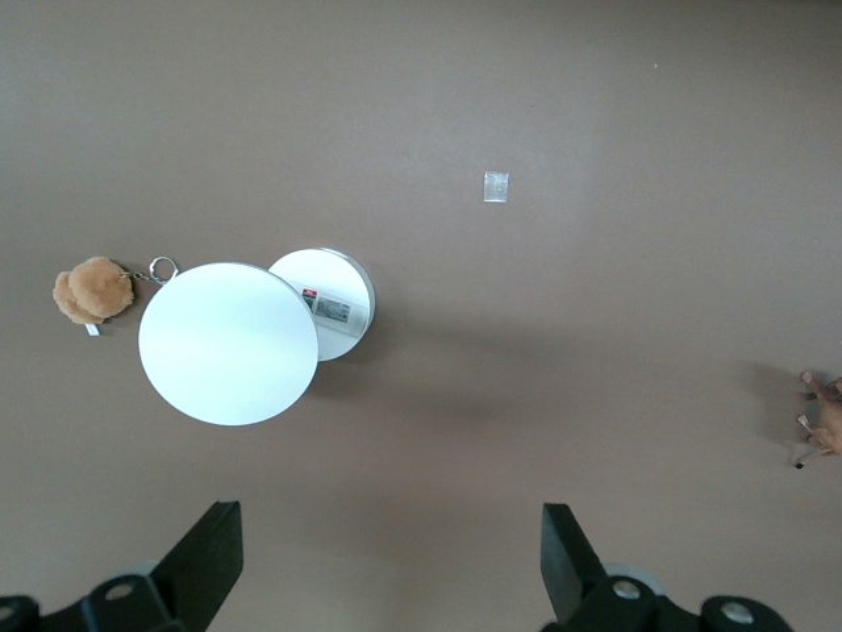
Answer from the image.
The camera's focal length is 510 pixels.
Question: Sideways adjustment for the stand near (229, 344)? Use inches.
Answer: 4.9 inches to the left

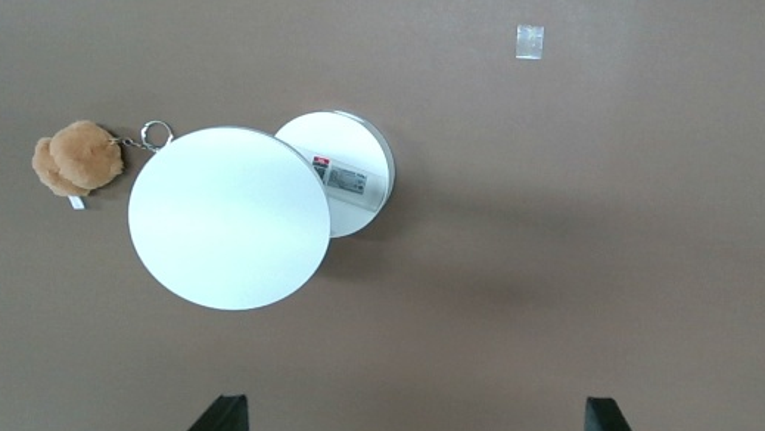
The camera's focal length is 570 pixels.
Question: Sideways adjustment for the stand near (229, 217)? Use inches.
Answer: 5.0 inches to the left

